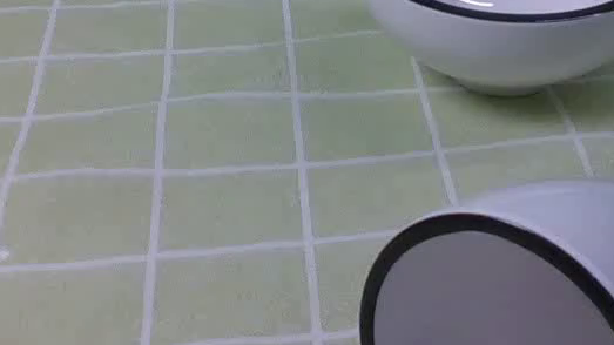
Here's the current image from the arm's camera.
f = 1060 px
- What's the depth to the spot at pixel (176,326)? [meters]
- 0.308 m
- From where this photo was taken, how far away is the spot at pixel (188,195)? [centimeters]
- 35.3 cm
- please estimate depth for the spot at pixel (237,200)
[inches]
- 13.8 in
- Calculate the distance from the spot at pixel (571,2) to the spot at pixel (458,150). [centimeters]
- 8.8 cm
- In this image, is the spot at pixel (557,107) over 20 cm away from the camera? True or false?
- true
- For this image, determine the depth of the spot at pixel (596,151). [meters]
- 0.359 m
